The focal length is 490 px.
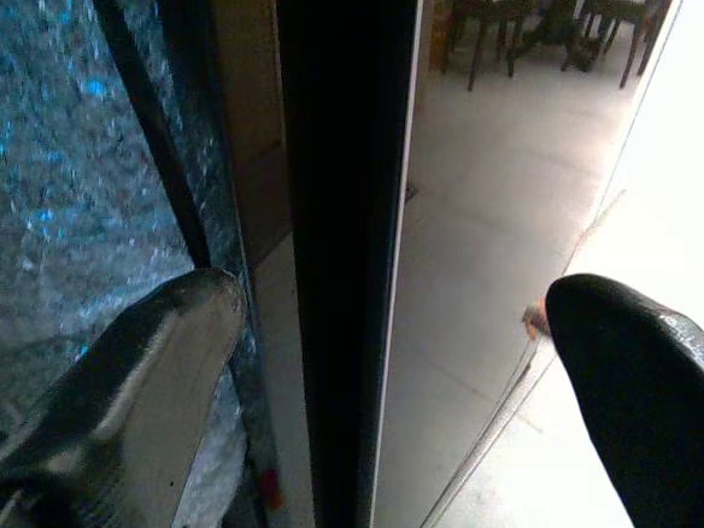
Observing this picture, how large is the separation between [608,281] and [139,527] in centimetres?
8.7

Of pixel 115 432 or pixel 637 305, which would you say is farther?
pixel 637 305

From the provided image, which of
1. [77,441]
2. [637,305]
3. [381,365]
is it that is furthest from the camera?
[381,365]

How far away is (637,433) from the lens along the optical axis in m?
0.07

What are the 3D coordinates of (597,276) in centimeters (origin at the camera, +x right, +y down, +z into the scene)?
(4.8, 0.3, 9.4)

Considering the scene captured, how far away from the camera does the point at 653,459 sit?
71 millimetres

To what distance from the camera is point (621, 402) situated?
0.257 ft

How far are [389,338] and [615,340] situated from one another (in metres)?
0.10

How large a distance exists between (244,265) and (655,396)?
12.3cm

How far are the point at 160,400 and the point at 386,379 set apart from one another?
14.6 cm

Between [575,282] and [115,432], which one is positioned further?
[575,282]

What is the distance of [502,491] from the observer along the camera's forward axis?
0.86 m

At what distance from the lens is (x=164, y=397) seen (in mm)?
69

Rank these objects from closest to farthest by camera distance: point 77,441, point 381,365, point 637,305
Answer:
point 77,441, point 637,305, point 381,365

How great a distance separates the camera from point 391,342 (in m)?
0.18

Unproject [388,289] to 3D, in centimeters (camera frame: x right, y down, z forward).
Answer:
(1.2, 0.8, 15.2)

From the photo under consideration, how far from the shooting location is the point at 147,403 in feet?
0.21

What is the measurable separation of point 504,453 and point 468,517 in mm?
127

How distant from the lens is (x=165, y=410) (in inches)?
2.75

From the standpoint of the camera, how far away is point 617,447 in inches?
3.14

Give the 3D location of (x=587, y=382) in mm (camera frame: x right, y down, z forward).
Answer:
(44, 22, 89)
